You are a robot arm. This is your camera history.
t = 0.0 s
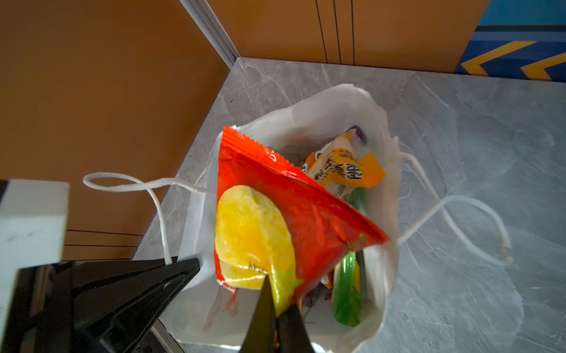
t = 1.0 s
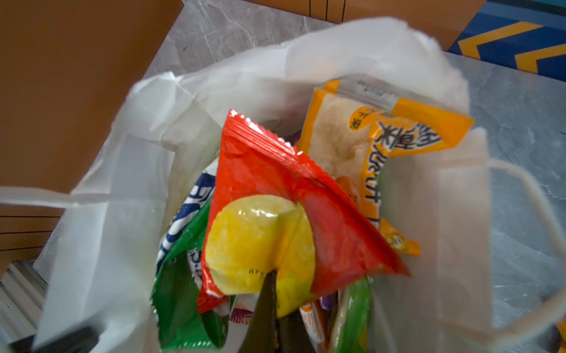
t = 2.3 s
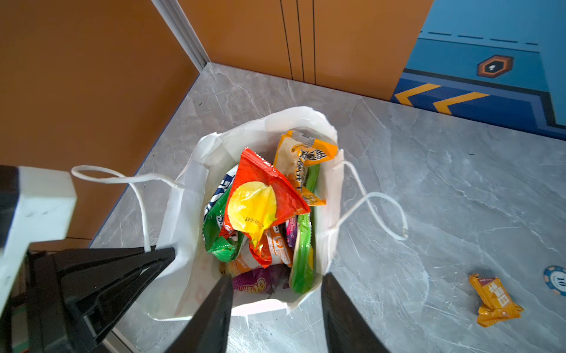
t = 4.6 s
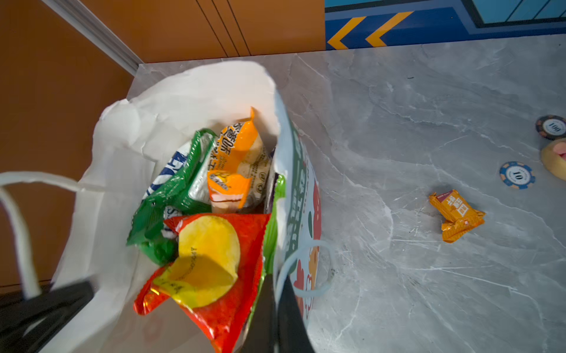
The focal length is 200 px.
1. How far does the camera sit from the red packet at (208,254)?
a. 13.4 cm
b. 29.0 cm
a. 13.4 cm
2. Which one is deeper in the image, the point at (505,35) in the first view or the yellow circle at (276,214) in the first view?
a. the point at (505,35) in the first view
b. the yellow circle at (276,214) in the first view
a. the point at (505,35) in the first view
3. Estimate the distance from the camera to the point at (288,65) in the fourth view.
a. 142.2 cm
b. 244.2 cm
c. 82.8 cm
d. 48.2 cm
d. 48.2 cm
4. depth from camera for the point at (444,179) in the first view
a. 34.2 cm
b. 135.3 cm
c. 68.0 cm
a. 34.2 cm
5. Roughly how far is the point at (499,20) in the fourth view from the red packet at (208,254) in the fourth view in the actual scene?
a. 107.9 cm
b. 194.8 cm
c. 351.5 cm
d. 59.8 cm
d. 59.8 cm
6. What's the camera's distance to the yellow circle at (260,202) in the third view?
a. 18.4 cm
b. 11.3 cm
a. 18.4 cm
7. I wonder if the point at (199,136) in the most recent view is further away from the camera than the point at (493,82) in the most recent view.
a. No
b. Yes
a. No
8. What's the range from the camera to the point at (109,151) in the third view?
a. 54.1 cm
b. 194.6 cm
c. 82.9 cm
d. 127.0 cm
a. 54.1 cm
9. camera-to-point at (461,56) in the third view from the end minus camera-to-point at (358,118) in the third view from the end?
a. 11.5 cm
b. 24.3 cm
b. 24.3 cm
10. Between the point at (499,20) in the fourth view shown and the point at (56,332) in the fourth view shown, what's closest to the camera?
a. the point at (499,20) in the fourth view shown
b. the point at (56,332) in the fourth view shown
b. the point at (56,332) in the fourth view shown
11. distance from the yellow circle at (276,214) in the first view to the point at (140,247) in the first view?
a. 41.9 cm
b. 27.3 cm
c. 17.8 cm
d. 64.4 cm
d. 64.4 cm
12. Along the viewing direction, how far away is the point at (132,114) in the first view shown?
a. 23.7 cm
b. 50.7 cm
b. 50.7 cm
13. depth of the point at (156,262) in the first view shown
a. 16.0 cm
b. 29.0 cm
a. 16.0 cm
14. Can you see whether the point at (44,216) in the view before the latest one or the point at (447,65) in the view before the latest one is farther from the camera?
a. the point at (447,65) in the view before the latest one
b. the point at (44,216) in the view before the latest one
a. the point at (447,65) in the view before the latest one
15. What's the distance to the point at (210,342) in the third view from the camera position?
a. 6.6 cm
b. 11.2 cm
a. 6.6 cm
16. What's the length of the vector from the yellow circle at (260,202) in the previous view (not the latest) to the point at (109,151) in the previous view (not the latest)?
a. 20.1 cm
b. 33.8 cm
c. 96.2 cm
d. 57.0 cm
d. 57.0 cm
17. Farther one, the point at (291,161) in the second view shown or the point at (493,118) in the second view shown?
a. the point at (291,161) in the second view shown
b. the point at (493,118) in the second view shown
b. the point at (493,118) in the second view shown
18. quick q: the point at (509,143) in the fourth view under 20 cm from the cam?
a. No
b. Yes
a. No
